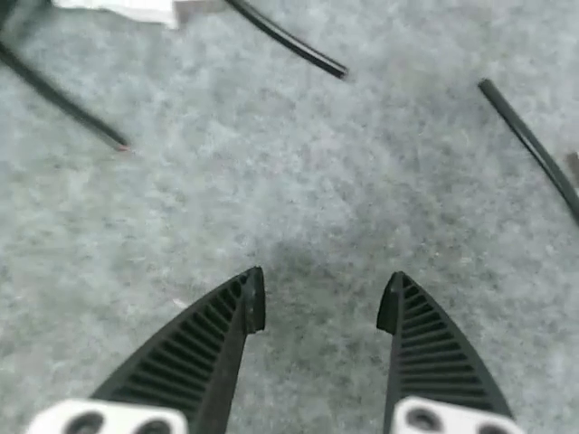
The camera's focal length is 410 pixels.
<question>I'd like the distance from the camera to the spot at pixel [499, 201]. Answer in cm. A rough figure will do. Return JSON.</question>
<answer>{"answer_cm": 16}</answer>
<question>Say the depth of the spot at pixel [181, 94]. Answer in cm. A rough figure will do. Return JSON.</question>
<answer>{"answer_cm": 14}</answer>
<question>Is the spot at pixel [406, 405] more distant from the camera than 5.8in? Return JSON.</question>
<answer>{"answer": false}</answer>
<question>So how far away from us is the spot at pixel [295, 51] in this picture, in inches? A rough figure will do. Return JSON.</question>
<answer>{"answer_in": 6}</answer>
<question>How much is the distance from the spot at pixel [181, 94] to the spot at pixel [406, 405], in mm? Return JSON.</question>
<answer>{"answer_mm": 120}</answer>
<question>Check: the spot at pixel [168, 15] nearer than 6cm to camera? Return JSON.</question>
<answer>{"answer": false}</answer>
